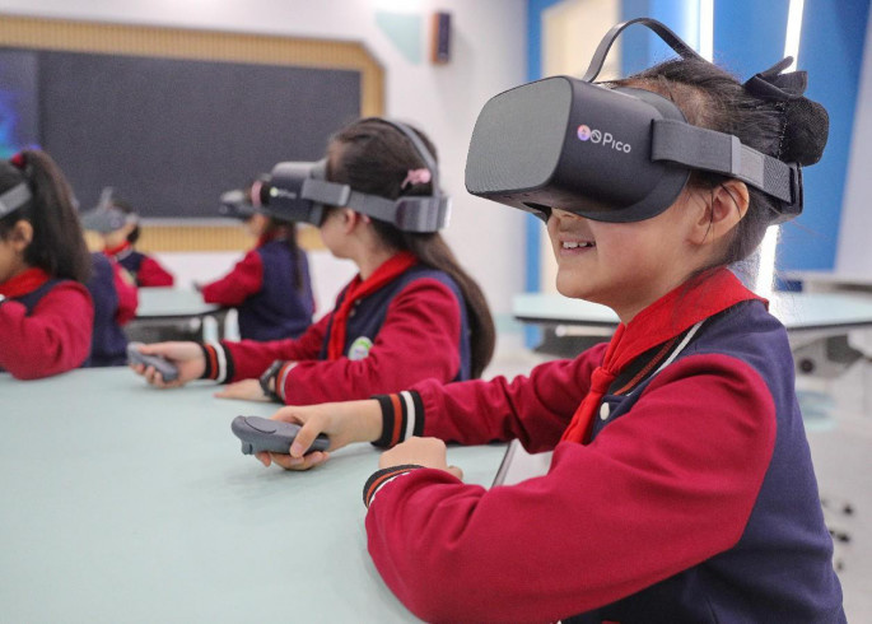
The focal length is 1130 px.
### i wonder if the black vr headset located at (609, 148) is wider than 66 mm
Yes

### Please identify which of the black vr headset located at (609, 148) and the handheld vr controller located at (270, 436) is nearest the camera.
black vr headset

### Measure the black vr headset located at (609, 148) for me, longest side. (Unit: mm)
243

